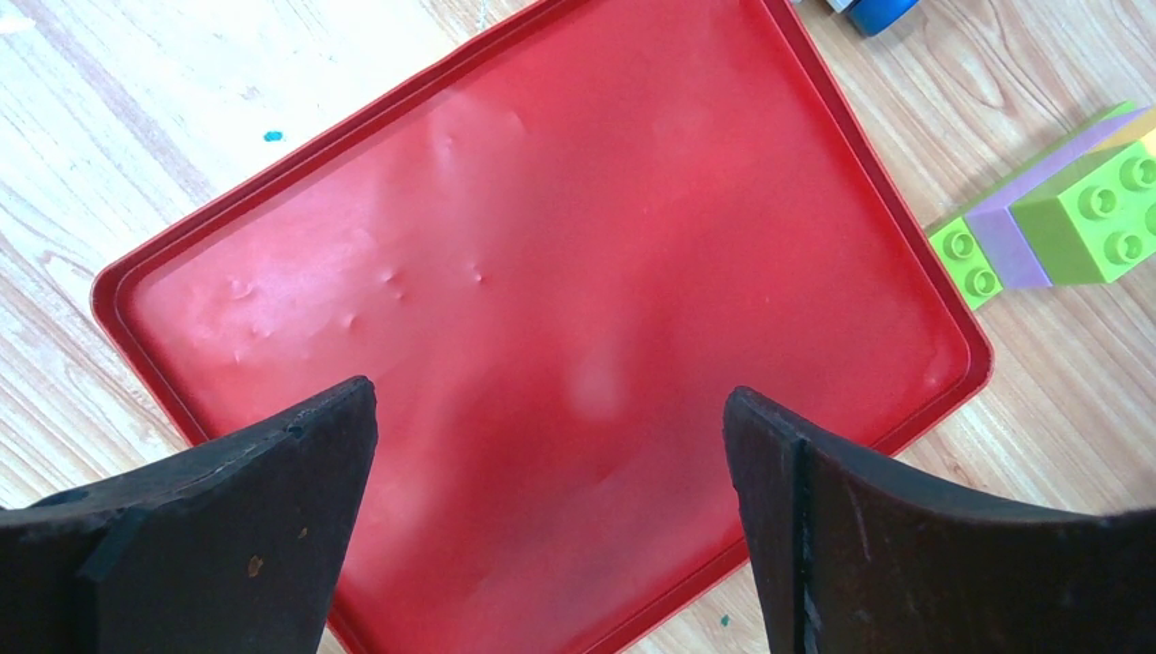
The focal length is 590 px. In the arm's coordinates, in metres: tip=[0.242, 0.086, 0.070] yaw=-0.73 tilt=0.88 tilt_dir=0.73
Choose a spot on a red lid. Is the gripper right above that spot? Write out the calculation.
Red lid: pixel (596, 235)
Going straight down, the gripper lands at: (535, 375)
Offset right in the image: about 0.020 m
Offset up in the image: about 0.049 m
Image right, in the arm's axes = (cos(yaw), sin(yaw)) = (cos(-0.73), sin(-0.73)) = (0.745, -0.667)
Image up, in the arm's axes = (-sin(yaw), cos(yaw)) = (0.667, 0.745)
Move = offset right * image right + offset up * image up = 0.020 * (0.745, -0.667) + 0.049 * (0.667, 0.745) = (0.048, 0.023) m
Target = tip + move = (0.242, 0.086) + (0.048, 0.023) = (0.290, 0.109) m
Length of the move = sqrt(0.048^2 + 0.023^2) = 0.053 m
Lined up (within 0.02 m)? 0.053 >= 0.02, so no
